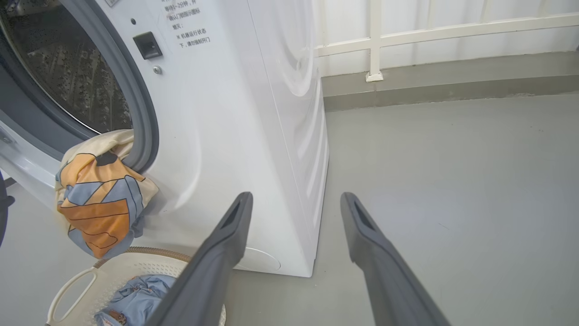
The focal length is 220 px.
* **depth to the surface at (x=482, y=240):** 43 cm.
* **the surface at (x=271, y=183) depth:** 26 cm.
* **deeper object, the surface at (x=140, y=293) vs the surface at (x=192, y=213):** The surface at (x=140, y=293).
* **camera-to-surface at (x=180, y=19) distance:** 17 cm.
* **range to the surface at (x=516, y=201):** 47 cm.
* **the surface at (x=478, y=256) z-depth:** 40 cm.
